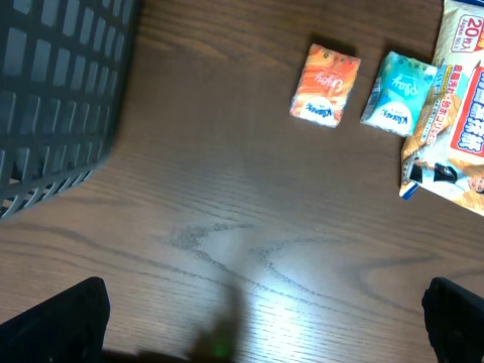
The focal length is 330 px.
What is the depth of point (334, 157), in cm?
37.2
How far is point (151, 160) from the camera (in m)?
0.383
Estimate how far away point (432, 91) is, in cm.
32.8
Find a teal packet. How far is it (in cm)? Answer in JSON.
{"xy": [406, 76], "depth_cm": 32.5}
